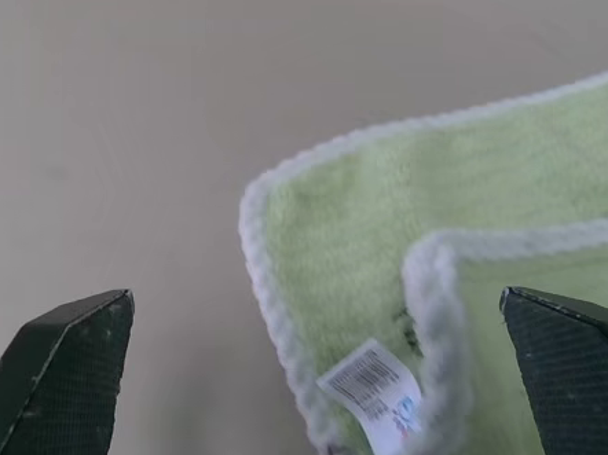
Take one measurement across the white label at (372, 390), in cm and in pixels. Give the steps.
Physical span ≈ 2.3 cm
Edges: (347, 356), (408, 437)
Span in the image = √((408 - 347)² + (437 - 356)²) = 101 px
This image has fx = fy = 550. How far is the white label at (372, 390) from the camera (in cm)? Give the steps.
Distance = focal length × physical span / span in the image = 550 × 2.3 / 101 = 12.5 cm
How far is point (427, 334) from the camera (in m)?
0.124
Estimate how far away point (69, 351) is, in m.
0.074
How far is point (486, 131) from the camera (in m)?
0.178
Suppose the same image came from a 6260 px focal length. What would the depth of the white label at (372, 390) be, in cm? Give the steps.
Distance = focal length × physical span / span in the image = 6260 × 2.3 / 101 = 142.6 cm
